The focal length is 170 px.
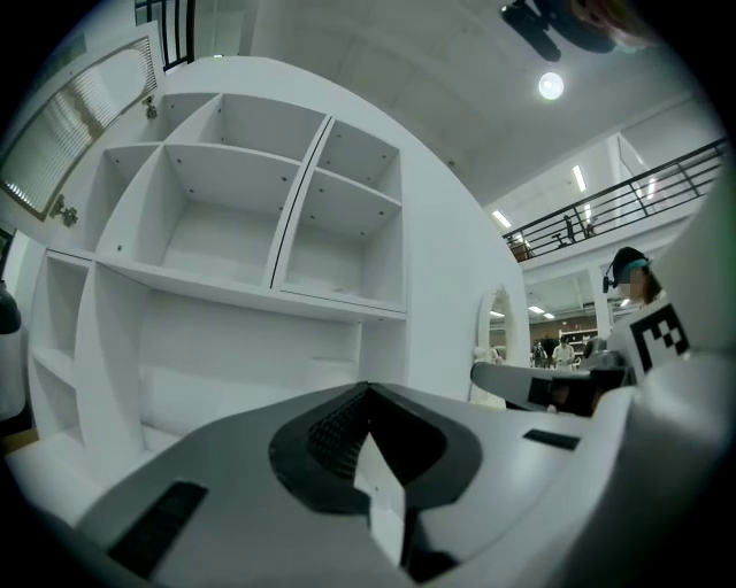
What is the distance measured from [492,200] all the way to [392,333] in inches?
159.89

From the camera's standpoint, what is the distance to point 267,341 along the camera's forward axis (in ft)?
1.41

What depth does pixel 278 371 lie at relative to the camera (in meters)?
0.43

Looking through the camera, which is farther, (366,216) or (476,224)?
(476,224)

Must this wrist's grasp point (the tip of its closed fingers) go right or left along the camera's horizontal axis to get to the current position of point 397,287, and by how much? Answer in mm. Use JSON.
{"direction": "right", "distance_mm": 62}

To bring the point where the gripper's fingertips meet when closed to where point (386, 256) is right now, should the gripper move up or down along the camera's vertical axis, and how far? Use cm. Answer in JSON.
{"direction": "up", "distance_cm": 15.8}

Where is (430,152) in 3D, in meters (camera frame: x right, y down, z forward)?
(0.513, -1.156, 1.119)

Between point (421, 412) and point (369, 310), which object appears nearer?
point (421, 412)

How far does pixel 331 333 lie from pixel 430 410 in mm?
477

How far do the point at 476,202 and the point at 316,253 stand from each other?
1.51 m

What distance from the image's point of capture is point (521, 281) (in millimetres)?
1480

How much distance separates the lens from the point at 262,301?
0.30 metres

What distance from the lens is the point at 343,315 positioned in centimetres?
37.6

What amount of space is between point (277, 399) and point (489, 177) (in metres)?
4.63

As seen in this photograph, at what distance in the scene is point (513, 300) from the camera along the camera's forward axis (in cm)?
123.8

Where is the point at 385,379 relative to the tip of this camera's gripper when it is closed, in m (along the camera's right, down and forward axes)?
(0.038, 0.153, 0.287)

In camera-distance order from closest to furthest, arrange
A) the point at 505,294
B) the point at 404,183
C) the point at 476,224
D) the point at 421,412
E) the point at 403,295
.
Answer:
1. the point at 421,412
2. the point at 403,295
3. the point at 404,183
4. the point at 505,294
5. the point at 476,224

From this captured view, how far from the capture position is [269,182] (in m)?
0.36

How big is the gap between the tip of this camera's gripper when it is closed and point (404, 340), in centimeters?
27.0

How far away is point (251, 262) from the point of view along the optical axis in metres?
0.44

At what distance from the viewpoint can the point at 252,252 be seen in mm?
445

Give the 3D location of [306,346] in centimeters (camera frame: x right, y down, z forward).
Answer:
(-17.6, 14.9, 47.7)

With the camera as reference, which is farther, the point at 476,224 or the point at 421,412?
the point at 476,224

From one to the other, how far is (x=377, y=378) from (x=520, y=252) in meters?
4.00

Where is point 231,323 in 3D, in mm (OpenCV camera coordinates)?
(-361, 76, 392)

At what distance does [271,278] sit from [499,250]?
1697mm

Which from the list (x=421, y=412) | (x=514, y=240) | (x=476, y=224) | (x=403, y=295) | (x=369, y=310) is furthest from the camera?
(x=514, y=240)
